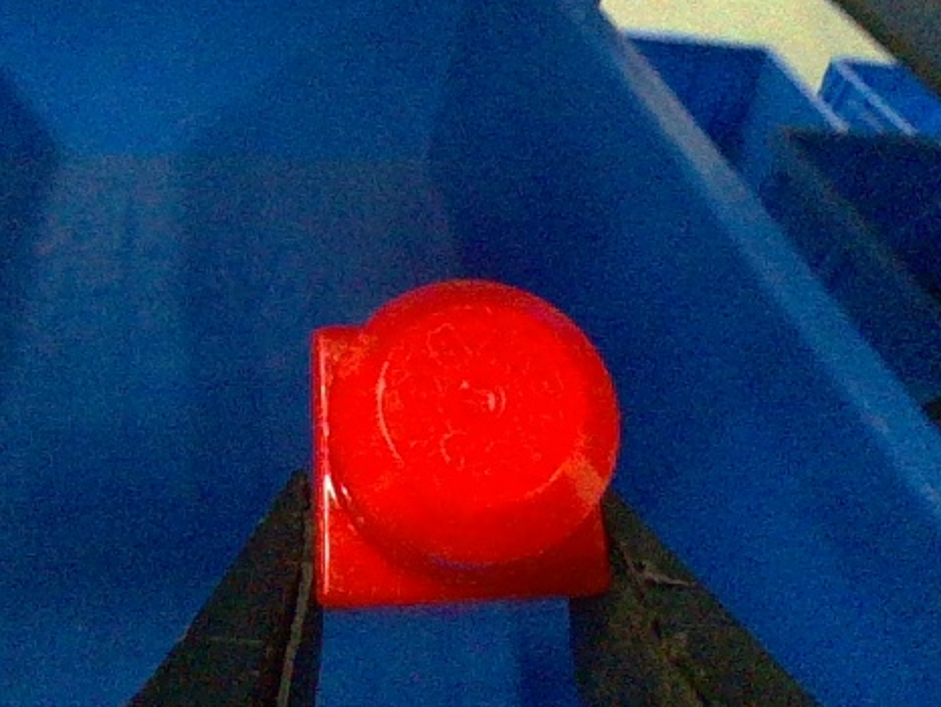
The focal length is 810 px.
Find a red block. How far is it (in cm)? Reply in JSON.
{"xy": [459, 443], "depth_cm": 7.9}
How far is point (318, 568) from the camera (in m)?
0.078
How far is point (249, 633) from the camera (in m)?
0.070
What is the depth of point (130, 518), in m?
0.338
